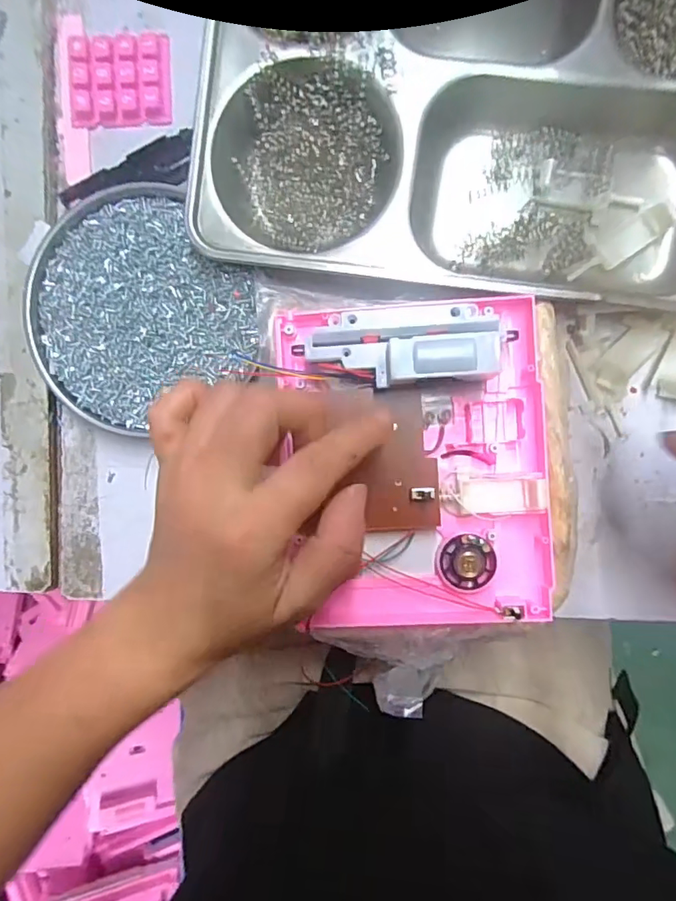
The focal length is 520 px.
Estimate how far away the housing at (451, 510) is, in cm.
26.0
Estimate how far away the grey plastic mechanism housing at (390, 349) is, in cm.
25.4
